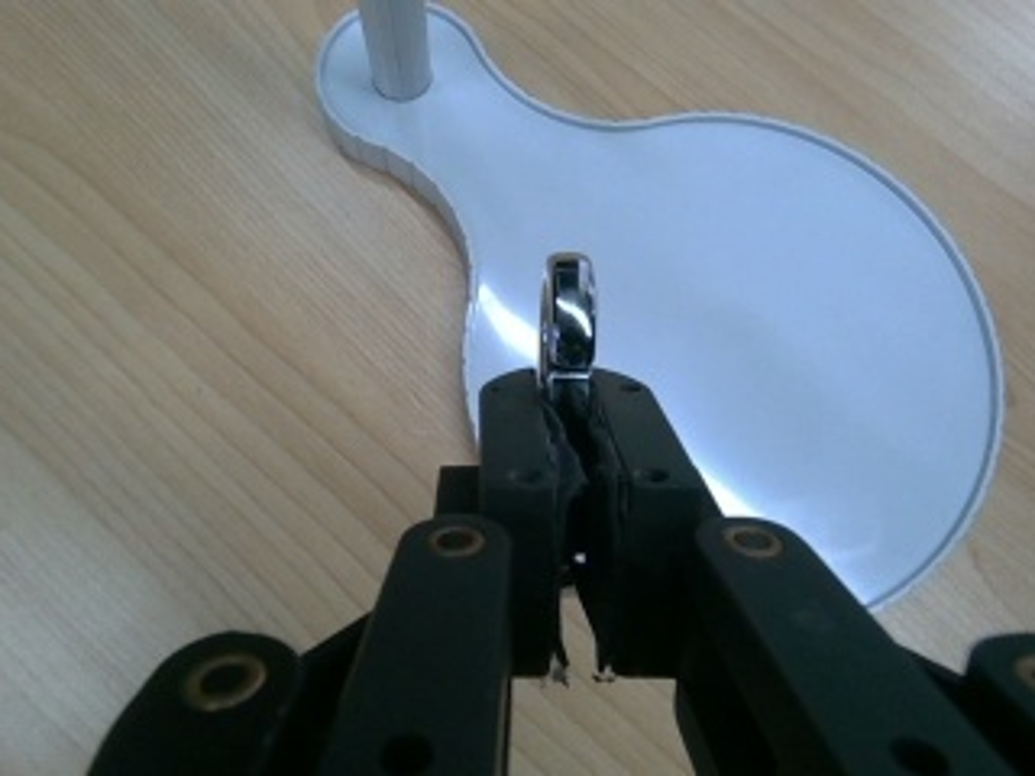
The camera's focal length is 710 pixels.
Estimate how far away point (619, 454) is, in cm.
8.5
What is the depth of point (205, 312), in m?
0.23
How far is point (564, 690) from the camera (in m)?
0.21
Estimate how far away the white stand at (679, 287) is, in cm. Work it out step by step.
True span: about 23.9 cm
Edges: (323, 111), (999, 446)
Span in the image = sqrt((999 - 323)^2 + (446 - 111)^2) = 754 px
Distance = focal length * true span / span in the image = 710 * 23.9 / 754 = 22.5 cm
